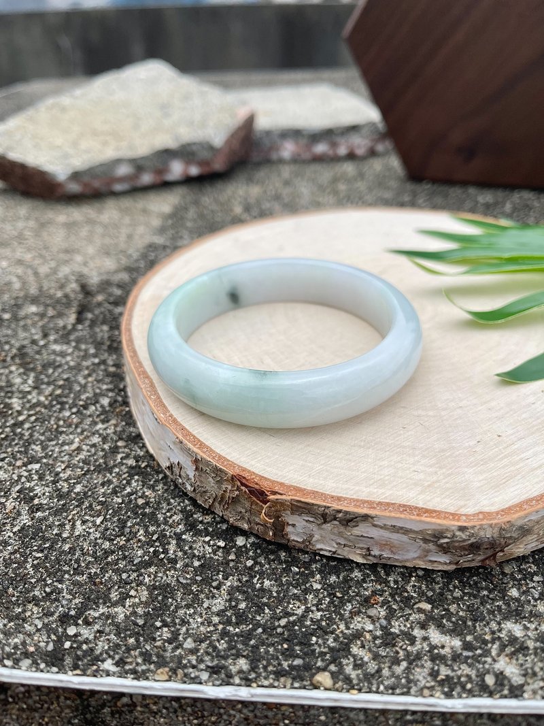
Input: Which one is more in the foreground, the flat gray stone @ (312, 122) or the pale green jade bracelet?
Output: The nearer one is the pale green jade bracelet.
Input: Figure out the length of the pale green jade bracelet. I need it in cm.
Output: I'd put the pale green jade bracelet at 7.4 centimeters.
